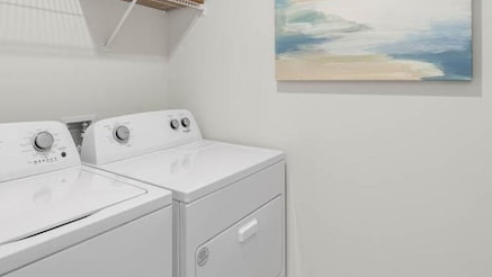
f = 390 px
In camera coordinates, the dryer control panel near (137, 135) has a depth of 1.5 m.
